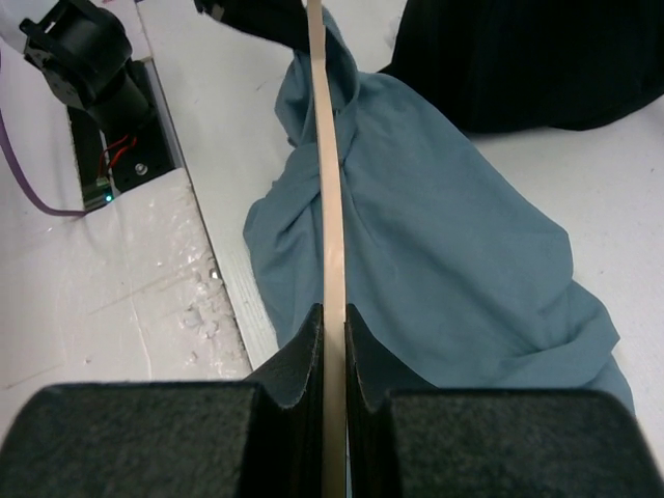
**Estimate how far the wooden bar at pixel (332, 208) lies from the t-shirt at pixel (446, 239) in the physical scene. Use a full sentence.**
Measured in 3D, the distance from the t-shirt at pixel (446, 239) to the wooden bar at pixel (332, 208) is 0.227 m.

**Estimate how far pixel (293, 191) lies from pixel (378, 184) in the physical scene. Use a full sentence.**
Measured in 3D, the distance from pixel (378, 184) to pixel (293, 191) is 0.080 m.

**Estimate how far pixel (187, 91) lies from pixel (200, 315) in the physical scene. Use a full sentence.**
Measured in 3D, the distance from pixel (200, 315) to pixel (187, 91) is 0.307 m.

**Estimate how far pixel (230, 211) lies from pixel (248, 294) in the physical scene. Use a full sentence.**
Measured in 3D, the distance from pixel (248, 294) to pixel (230, 211) is 0.101 m.

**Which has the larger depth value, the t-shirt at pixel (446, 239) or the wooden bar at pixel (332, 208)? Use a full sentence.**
As for the t-shirt at pixel (446, 239) and the wooden bar at pixel (332, 208), the farther away is the t-shirt.

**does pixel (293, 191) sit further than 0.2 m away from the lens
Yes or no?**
yes

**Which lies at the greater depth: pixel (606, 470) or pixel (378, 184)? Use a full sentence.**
As for pixel (606, 470) and pixel (378, 184), the farther away is pixel (378, 184).

